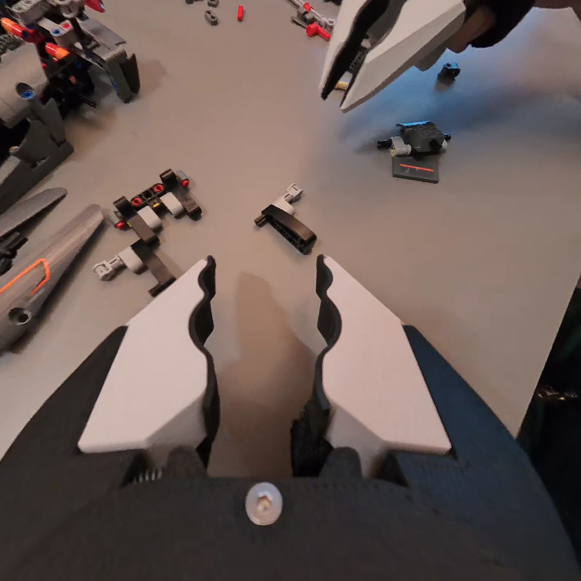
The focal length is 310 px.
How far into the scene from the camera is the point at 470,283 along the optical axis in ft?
0.662

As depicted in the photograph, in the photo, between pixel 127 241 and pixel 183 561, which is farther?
pixel 127 241

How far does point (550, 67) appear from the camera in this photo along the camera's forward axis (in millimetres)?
290

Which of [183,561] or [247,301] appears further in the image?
[247,301]

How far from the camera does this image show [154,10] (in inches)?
10.01

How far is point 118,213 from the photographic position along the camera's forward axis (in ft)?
0.579

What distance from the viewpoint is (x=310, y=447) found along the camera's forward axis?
0.152 metres

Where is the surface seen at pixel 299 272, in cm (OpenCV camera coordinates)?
(0.4, -1.1, 18.8)

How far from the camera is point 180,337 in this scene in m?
0.085

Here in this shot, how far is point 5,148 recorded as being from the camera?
0.179 metres

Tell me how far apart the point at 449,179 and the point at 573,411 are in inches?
6.39

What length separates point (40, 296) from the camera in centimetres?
15.1

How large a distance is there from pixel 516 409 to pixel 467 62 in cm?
28.2

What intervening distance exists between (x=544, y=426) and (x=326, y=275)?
18.9 cm

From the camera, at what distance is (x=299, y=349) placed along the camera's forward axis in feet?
0.564

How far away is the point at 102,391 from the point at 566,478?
242 mm

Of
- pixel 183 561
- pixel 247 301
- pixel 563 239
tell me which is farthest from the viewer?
pixel 563 239

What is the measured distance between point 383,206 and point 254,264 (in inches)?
3.85

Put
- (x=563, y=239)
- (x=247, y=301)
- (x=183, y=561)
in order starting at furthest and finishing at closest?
(x=563, y=239) → (x=247, y=301) → (x=183, y=561)

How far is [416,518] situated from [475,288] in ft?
0.597

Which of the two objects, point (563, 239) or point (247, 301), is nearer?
point (247, 301)

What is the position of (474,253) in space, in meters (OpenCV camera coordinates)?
(0.117, -0.024, 0.210)

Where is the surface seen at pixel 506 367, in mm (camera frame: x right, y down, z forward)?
(121, 44, 185)
